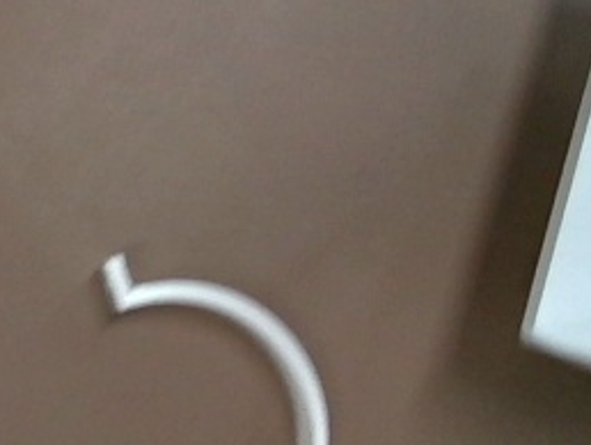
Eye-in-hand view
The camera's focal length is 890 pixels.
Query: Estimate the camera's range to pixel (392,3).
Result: 20.8 inches
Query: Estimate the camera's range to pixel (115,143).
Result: 18.3 inches
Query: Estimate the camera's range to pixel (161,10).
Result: 18.9 inches
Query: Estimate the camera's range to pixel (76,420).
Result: 17.4 inches
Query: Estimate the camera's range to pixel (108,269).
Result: 17.4 inches
